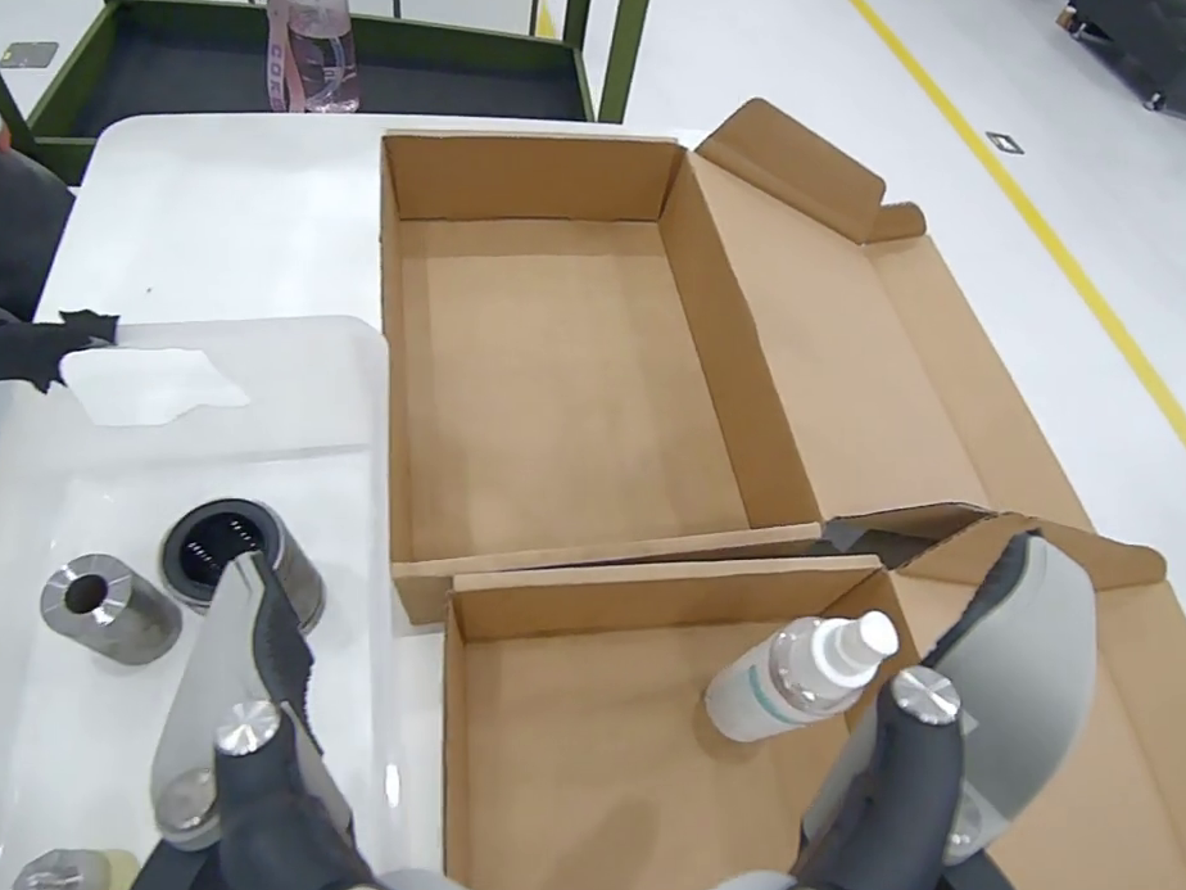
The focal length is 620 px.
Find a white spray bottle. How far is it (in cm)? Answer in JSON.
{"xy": [801, 678], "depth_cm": 23.2}
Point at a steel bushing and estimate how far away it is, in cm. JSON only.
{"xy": [109, 604], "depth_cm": 25.6}
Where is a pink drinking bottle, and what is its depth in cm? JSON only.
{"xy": [306, 13], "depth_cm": 68.9}
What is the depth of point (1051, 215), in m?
1.784
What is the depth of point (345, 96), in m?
0.789
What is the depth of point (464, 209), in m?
0.453
